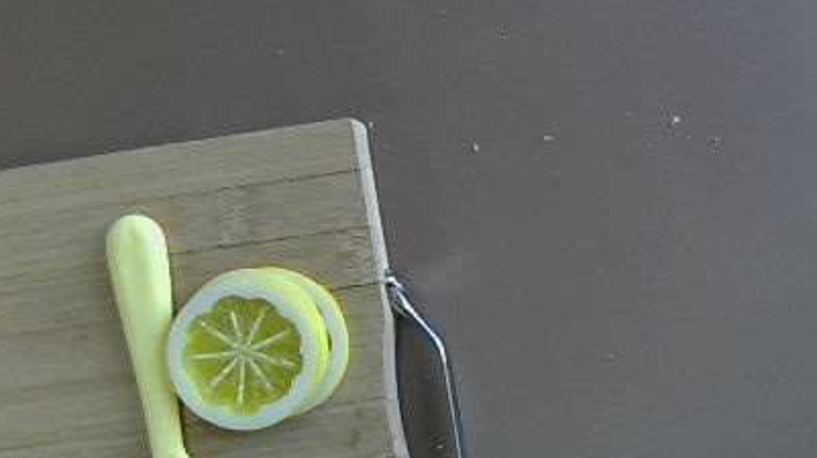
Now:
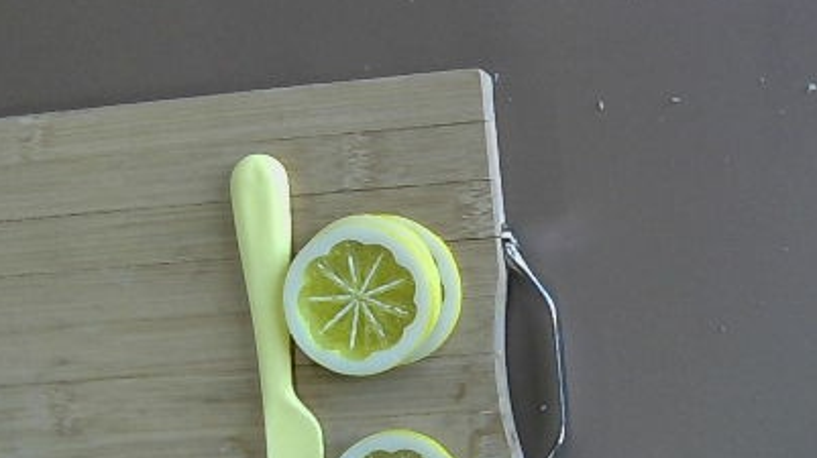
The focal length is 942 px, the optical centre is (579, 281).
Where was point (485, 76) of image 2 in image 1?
[359, 125]
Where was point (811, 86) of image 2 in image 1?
[675, 119]
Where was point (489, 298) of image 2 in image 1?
[377, 343]
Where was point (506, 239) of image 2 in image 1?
[390, 284]
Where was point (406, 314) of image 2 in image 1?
[293, 365]
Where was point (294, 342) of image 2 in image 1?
[181, 402]
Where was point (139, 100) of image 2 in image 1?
[7, 167]
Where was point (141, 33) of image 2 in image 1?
[5, 99]
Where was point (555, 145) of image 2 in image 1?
[433, 188]
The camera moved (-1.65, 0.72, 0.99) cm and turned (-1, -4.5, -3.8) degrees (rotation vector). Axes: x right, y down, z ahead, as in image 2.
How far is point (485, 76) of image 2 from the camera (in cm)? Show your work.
Same point in image 1: (359, 125)
Lens distortion: small
Without the rotation = (359, 125) rotated by (1, 4.5, 3.8) degrees = (446, 99)
Shift in x = 446 - 485 = -39 px
Pixels from centre = 446 - 579 = -133 px
Depth = (focal length · move right - pixels from centre · move ahead) / shift = (942 · (-1.65) - (-133) · 0.99) / (-39) = (-1554.3 - (-131.67)) / (-39) = -1422.63 / (-39) = 36.5 cm
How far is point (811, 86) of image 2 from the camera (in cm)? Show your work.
Same point in image 1: (675, 119)
Lens distortion: small
Without the rotation = (675, 119) rotated by (1, 4.5, 3.8) degrees = (762, 109)
Shift in x = 762 - 811 = -49 px
Pixels from centre = 762 - 579 = 183 px
Depth = (focal length · move right - pixels from centre · move ahead) / shift = (942 · (-1.65) - 183 · 0.99) / (-49) = (-1554.3 - 181.17) / (-49) = -1735.47 / (-49) = 35.4 cm
